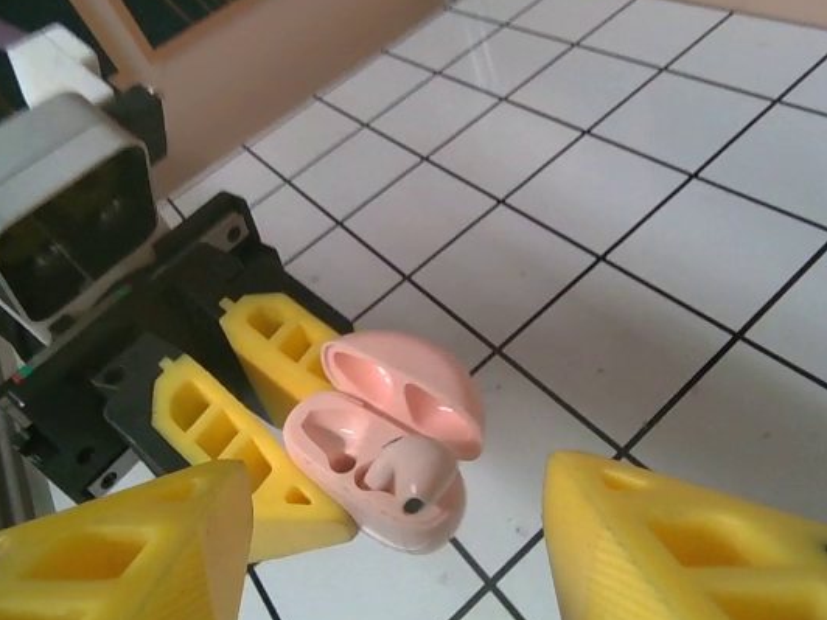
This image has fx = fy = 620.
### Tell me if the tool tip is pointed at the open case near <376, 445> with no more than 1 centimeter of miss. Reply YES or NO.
NO

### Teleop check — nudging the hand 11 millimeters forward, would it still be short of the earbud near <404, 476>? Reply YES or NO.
YES

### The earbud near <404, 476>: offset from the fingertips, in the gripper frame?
Move 0.3 centimeters right, 2.5 centimeters down and 2.7 centimeters forward.

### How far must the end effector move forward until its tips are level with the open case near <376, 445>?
4.5 centimeters from the fingertips.

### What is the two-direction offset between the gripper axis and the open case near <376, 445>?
You'd move 0.3 centimeters left and 3.3 centimeters down.

